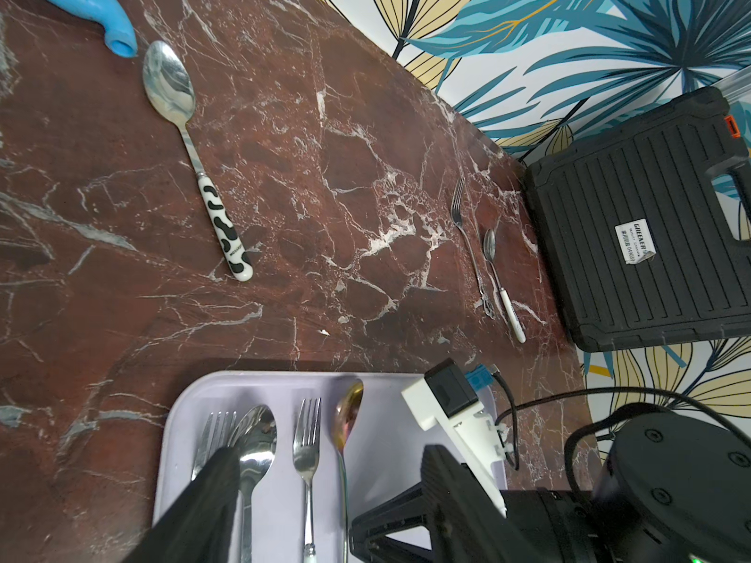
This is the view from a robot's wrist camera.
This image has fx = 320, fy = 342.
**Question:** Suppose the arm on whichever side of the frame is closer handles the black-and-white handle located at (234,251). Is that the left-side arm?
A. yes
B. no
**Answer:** A

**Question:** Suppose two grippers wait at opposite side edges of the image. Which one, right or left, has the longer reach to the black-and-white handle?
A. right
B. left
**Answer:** A

